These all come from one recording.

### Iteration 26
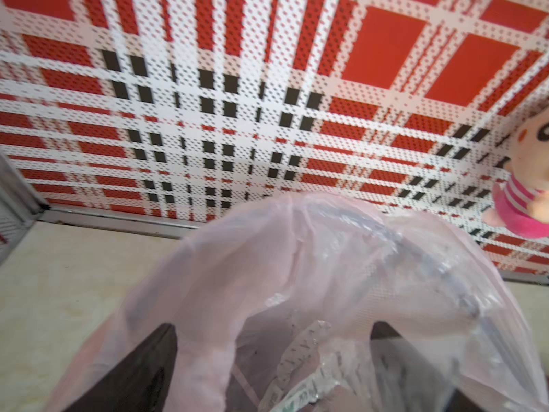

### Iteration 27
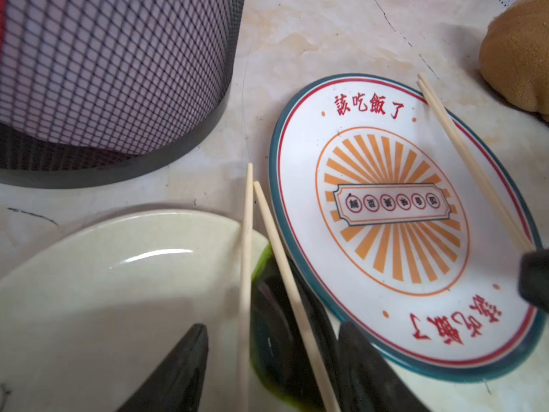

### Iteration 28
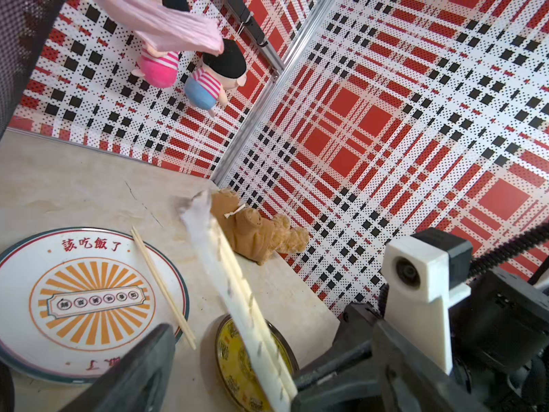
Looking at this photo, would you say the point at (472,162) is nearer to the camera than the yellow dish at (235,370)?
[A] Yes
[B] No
B

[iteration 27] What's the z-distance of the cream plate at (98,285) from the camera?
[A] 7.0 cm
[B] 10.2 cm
B

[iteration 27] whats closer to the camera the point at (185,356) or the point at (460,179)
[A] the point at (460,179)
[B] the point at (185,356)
B

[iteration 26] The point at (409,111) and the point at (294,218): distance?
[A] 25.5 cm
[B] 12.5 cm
A

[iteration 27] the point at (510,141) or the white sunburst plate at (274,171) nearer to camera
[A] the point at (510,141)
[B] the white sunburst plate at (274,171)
B

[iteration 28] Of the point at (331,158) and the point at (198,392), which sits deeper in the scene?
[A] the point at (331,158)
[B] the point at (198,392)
A

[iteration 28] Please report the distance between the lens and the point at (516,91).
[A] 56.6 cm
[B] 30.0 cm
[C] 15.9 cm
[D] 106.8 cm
A

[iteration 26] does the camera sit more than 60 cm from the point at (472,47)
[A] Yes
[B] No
B

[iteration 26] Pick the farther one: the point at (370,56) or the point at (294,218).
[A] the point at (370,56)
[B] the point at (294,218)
A

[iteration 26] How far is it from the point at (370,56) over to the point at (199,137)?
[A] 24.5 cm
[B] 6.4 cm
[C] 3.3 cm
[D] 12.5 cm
A

